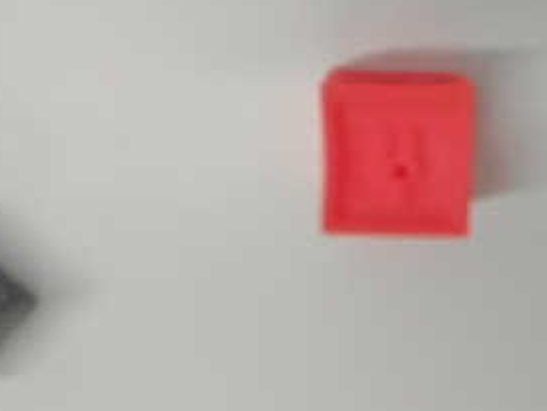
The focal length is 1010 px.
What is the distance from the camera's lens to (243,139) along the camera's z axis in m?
0.41

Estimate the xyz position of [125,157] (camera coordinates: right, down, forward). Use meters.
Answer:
(-0.059, -0.019, 0.423)

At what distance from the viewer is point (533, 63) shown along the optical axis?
39.4cm

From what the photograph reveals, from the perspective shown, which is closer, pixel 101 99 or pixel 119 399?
pixel 101 99

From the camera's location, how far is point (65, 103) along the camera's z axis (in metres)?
0.42

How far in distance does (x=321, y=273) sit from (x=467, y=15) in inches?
4.72

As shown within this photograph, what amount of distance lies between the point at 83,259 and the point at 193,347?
0.06 metres

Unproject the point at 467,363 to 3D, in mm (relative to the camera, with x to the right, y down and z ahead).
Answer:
(83, 68, 425)

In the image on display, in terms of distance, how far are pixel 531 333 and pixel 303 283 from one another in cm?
9.9

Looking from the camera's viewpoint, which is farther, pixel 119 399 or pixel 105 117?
pixel 119 399

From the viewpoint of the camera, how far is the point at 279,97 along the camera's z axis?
41.0 centimetres

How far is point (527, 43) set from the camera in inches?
15.46

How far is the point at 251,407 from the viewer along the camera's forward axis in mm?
441

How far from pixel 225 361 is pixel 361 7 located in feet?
0.52

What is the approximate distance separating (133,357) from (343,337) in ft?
0.30

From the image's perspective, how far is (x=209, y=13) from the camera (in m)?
0.41

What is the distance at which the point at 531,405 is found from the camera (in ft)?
1.40

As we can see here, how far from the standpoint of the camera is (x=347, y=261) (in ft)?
1.38

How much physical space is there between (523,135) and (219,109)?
0.12 meters

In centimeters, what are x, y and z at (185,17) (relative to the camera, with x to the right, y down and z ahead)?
(-3.3, -7.3, 40.8)
